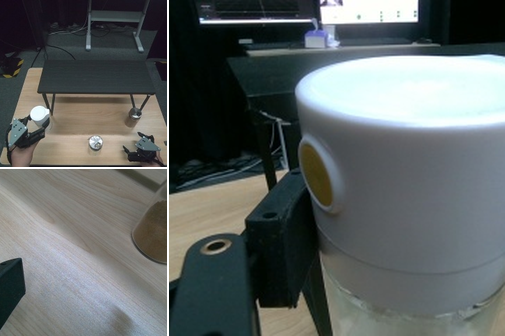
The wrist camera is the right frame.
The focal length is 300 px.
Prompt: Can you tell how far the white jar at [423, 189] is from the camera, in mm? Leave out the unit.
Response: 50

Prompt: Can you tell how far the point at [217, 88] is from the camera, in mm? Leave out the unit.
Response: 1968

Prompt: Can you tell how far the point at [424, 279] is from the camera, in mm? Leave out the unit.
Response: 60

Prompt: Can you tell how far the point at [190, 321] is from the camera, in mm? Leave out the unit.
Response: 51

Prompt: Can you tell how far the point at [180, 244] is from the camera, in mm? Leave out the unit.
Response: 416

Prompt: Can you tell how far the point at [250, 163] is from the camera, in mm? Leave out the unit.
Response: 2168

